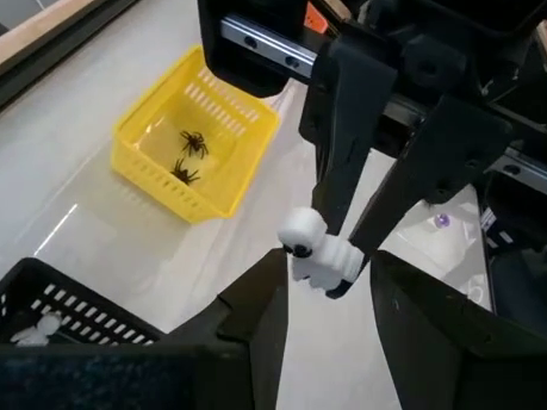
Would the hand remain short of the spider at (x=196, y=143) following a 13 cm forward move along its axis?
Yes.
Distance between end-effector fingertips and the black basket at (x=35, y=291)?
20.8 cm.
teleop check: sideways distance from claw to the yellow basket at (x=191, y=104)?
Left 12.3 cm.
How far ahead of the fingertips is the yellow basket at (x=191, y=104), measured along the gripper's pointing direction?
32.1 cm.
Which way must you shift to be aligned with the spider at (x=196, y=143): left or right?
Left.
